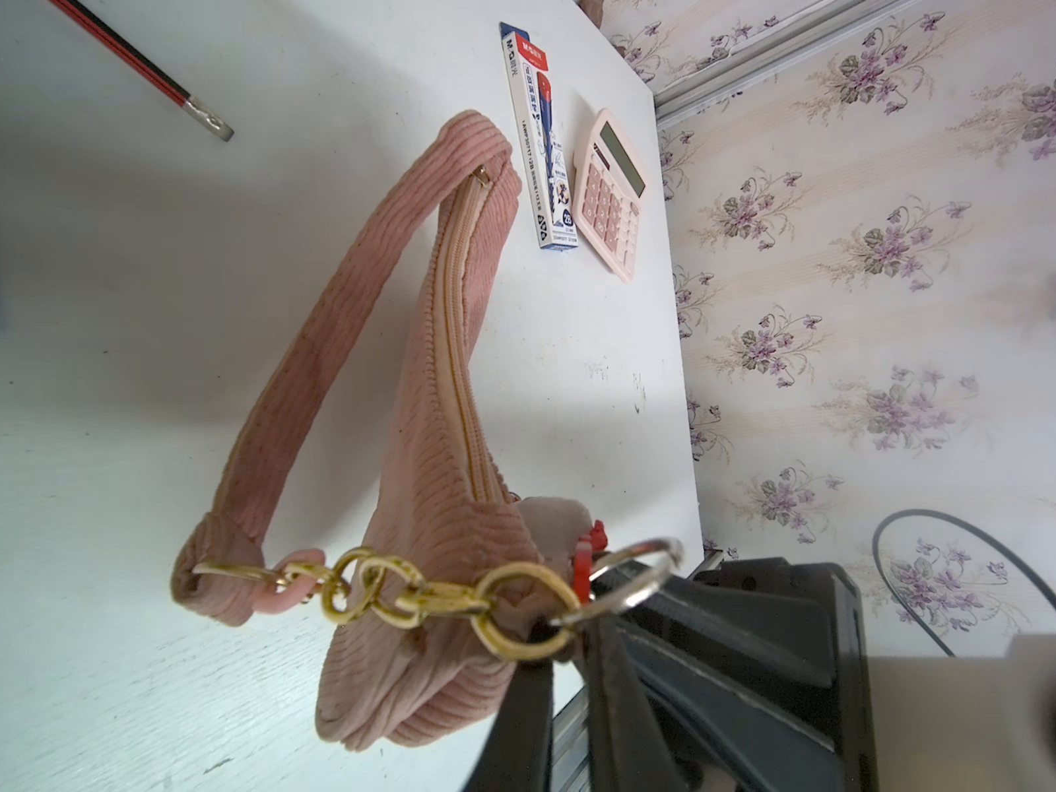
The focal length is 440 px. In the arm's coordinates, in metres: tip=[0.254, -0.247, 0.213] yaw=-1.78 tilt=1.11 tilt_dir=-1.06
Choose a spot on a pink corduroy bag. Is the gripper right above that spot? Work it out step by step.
Pink corduroy bag: pixel (454, 515)
Going straight down, the gripper lands at: (214, 548)
Gap right in the picture: about -0.007 m (as if seen from straight overhead; perspective puts the point's pixel right of the landing spot)
Gap up in the picture: about 0.024 m
Picture right, in the arm's axes = (cos(yaw), sin(yaw)) = (cos(-1.78), sin(-1.78)) = (-0.208, -0.978)
Picture up, in the arm's axes = (-sin(yaw), cos(yaw)) = (0.978, -0.208)
Move = gap right * picture right + gap up * picture up = -0.007 * (-0.208, -0.978) + 0.024 * (0.978, -0.208) = (0.025, 0.002) m
Target = tip + move = (0.254, -0.247) + (0.025, 0.002) = (0.279, -0.245) m
Length of the move = sqrt(0.025^2 + 0.002^2) = 0.025 m
Lined up (within 0.02 m)? 0.025 >= 0.02, so no
